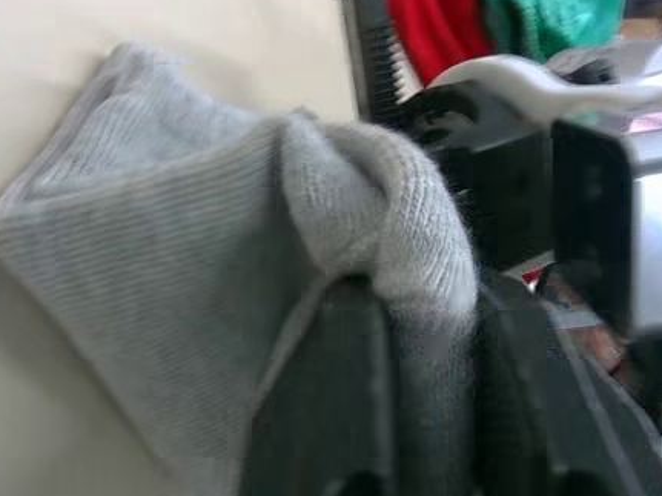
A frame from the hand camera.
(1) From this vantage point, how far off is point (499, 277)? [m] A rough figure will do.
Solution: 0.09 m.
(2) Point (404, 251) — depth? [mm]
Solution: 76 mm.
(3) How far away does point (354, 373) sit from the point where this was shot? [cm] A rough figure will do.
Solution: 6 cm.
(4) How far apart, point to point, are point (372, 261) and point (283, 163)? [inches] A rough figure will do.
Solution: 1 in.
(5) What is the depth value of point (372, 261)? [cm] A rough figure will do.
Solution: 8 cm.
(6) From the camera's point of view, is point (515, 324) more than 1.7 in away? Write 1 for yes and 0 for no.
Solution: 1
